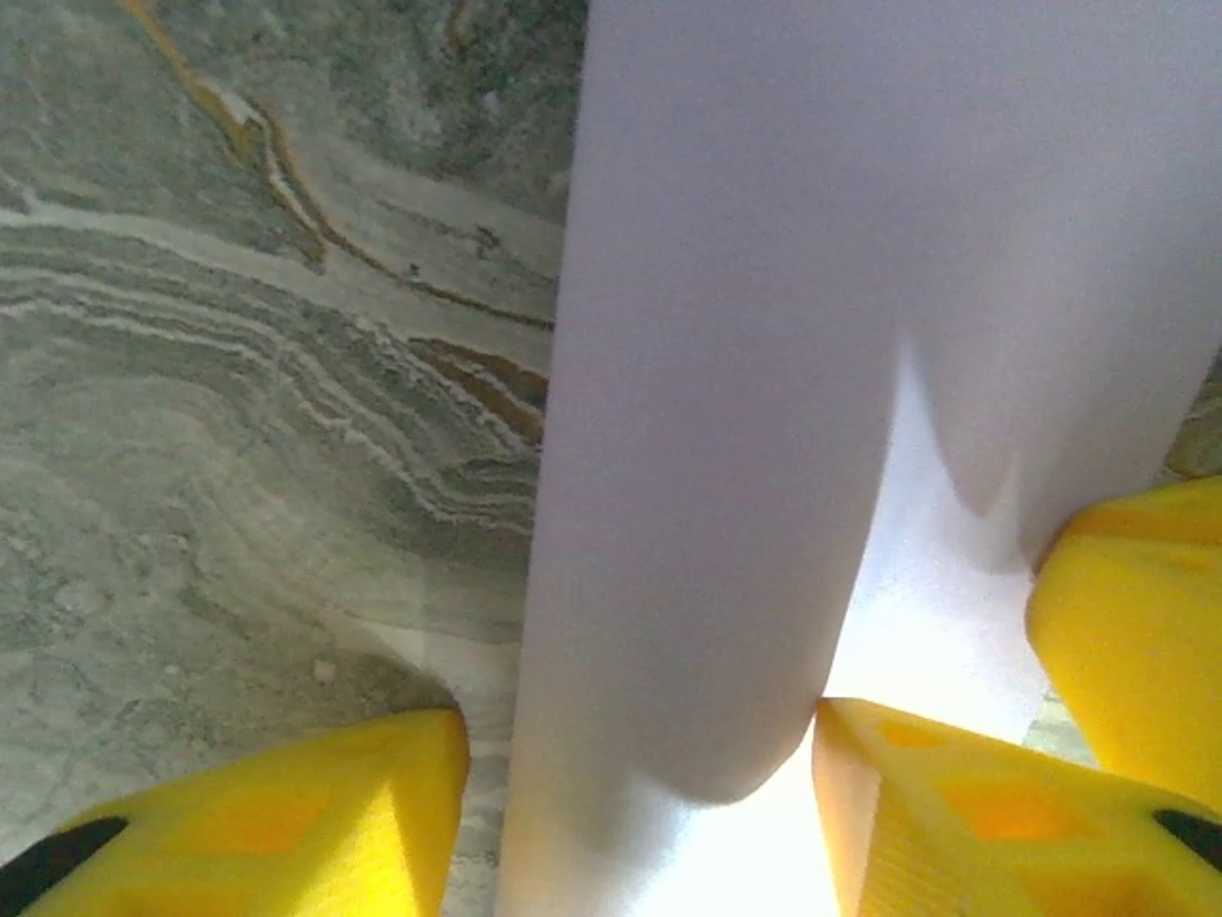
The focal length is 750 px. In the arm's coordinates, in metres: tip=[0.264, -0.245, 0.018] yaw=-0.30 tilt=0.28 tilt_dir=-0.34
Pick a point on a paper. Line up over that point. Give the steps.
Paper: pixel (764, 383)
Where the gripper would land: (629, 737)
Gap right in the image ≈ 0.014 m
Gap up in the image ≈ 0.045 m
Image right, in the arm's axes = (cos(yaw), sin(yaw)) = (cos(-0.30), sin(-0.30)) = (0.955, -0.296)
Image up, in the arm's axes = (-sin(yaw), cos(yaw)) = (0.296, 0.955)
Move = gap right · image right + gap up · image up = 0.014 · (0.955, -0.296) + 0.045 · (0.296, 0.955) = (0.027, 0.039) m
Target = tip + move = (0.264, -0.245) + (0.027, 0.039) = (0.291, -0.206) m
Distance to move = √(0.027² + 0.039²) = 0.047 m
Lined up to begin with (within 0.02 m)? 0.047 ≥ 0.02, so no
